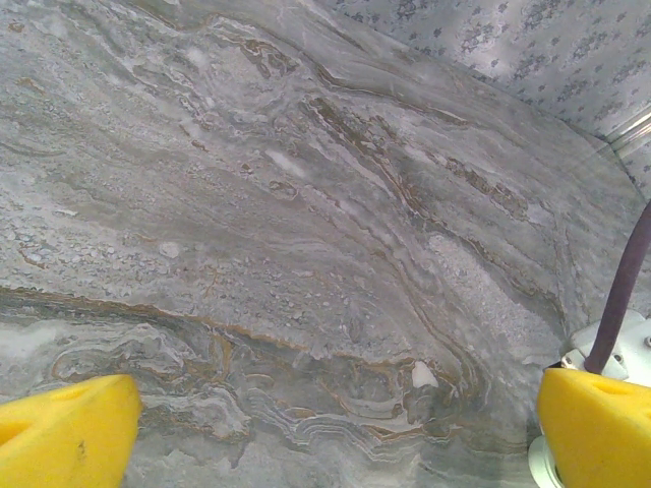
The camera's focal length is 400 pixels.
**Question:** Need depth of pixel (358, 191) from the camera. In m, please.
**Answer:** 0.325

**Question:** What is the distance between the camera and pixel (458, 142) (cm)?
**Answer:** 44.9

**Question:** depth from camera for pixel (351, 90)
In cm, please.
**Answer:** 39.3

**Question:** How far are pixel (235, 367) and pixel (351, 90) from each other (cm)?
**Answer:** 29.2

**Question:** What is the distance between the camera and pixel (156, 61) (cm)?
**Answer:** 28.6

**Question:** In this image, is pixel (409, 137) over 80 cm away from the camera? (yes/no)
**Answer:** no

